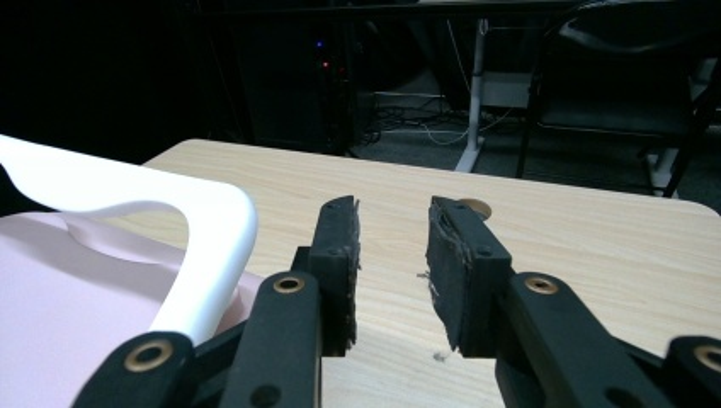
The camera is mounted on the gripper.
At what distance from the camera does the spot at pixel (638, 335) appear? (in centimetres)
28.8 centimetres or so.
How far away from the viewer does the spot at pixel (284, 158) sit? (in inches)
Approximately 23.5 inches.
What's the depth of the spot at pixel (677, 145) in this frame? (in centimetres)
Looks like 100.1 centimetres.
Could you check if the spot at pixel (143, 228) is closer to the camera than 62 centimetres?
yes
